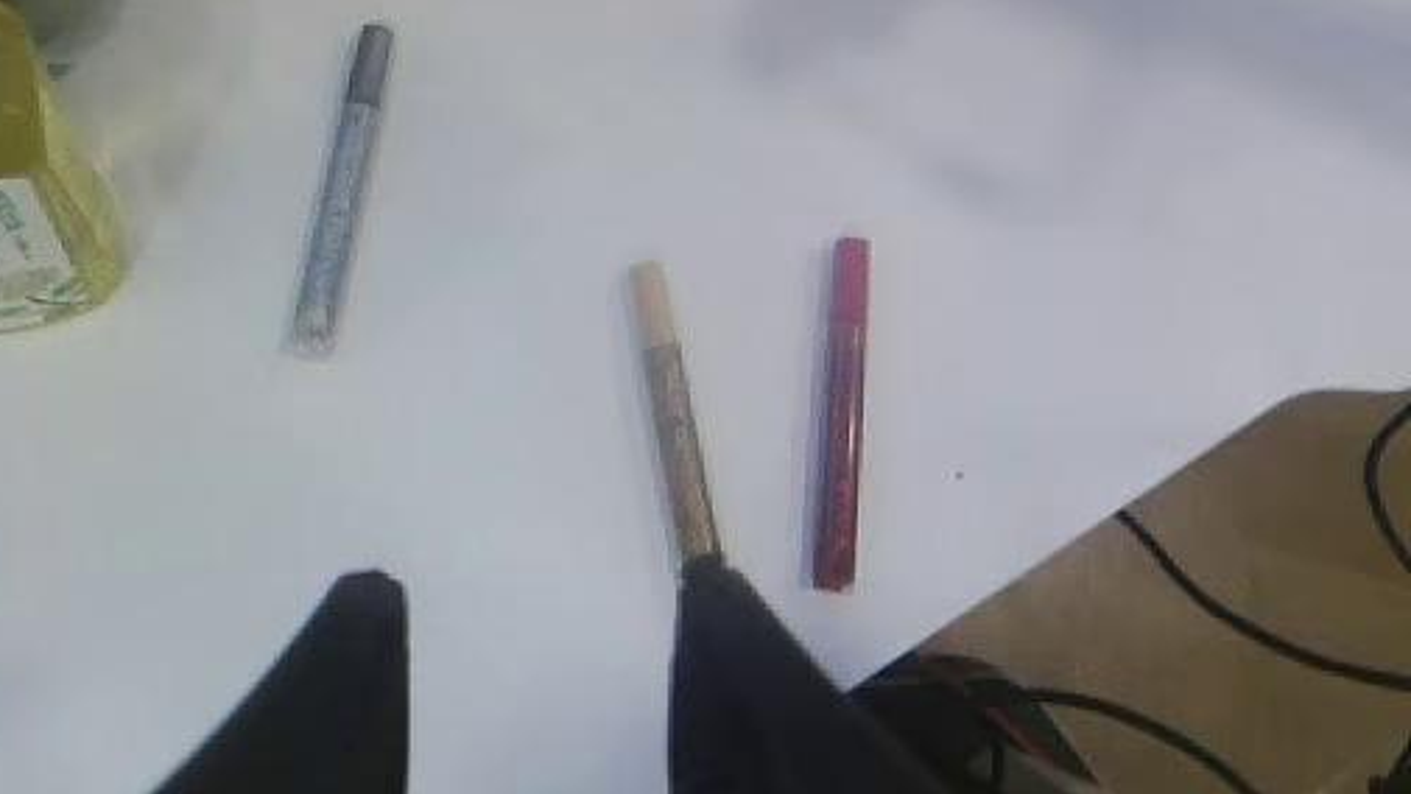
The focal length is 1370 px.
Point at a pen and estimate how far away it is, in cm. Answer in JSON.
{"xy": [847, 314], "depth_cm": 49.5}
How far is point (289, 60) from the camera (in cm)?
51.2
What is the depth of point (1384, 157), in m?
0.549
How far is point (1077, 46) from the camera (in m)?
0.550
